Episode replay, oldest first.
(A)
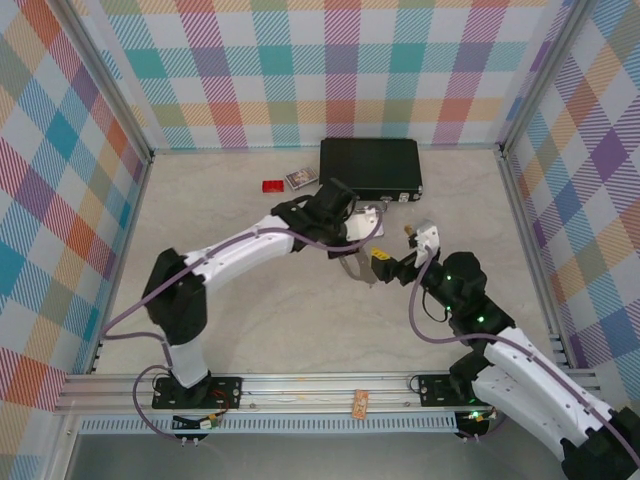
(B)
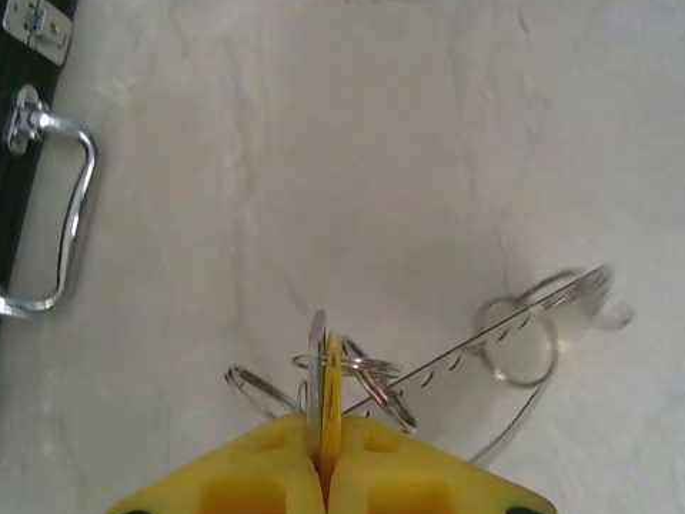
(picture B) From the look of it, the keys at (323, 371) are 3.4 inches from the camera.
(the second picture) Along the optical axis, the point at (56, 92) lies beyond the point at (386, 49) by 1.8 inches.
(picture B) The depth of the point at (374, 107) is 10.4 inches.
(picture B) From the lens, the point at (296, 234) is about 10.4 inches away.
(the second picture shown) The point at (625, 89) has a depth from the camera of 9.4 inches.
